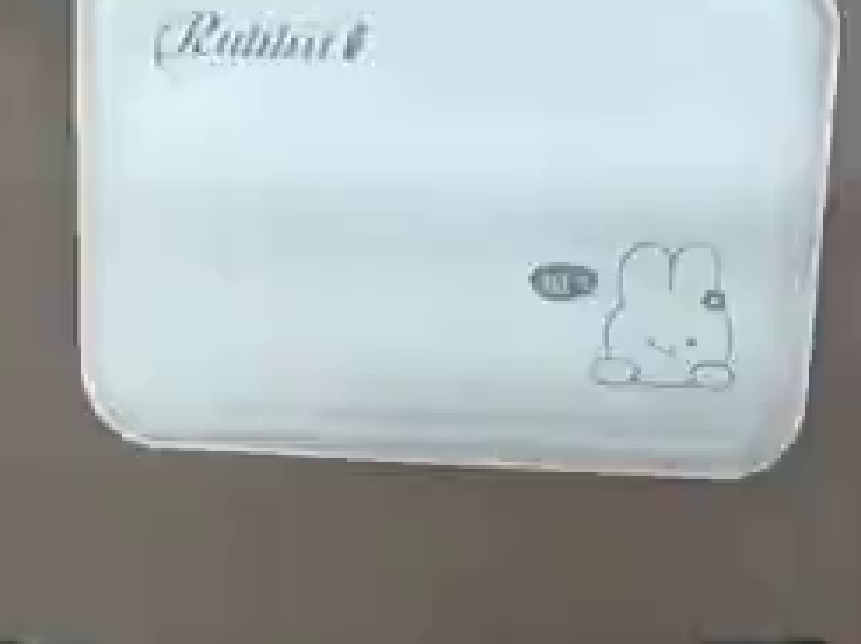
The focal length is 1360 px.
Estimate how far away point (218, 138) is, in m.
0.561
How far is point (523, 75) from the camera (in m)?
0.552
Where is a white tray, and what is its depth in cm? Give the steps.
Pixel: (435, 197)
Opposite edges: (80, 184), (821, 218)
Span in pixels = √((821 - 80)² + (218 - 184)²) = 742 px
Real span ≈ 30.8 cm
Depth = focal length · real span / span in pixels = 1360 · 30.8 / 742 = 56.5 cm
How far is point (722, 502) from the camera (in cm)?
58.7
